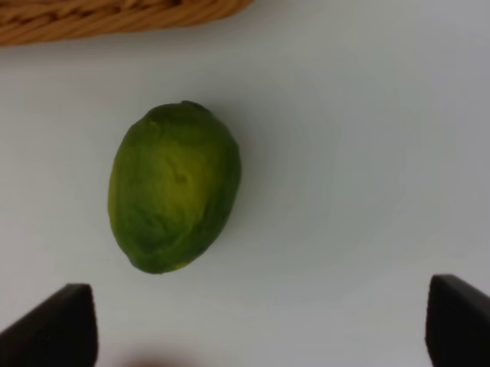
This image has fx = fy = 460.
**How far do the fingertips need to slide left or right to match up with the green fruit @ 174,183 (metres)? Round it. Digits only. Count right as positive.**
-0.04

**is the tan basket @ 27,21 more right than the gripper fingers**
no

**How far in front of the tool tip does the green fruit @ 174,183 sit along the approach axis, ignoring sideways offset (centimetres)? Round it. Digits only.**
10

